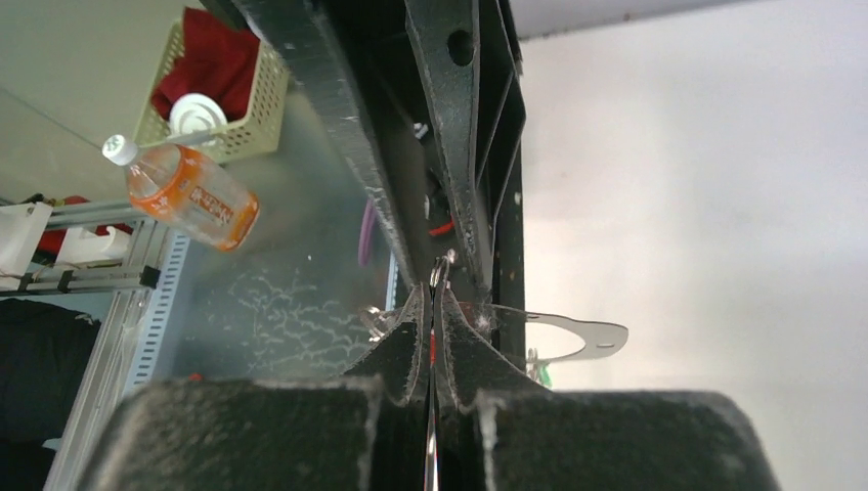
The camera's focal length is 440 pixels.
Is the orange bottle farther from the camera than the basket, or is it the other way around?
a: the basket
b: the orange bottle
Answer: a
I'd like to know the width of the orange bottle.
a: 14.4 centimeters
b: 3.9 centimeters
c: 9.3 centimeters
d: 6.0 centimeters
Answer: c
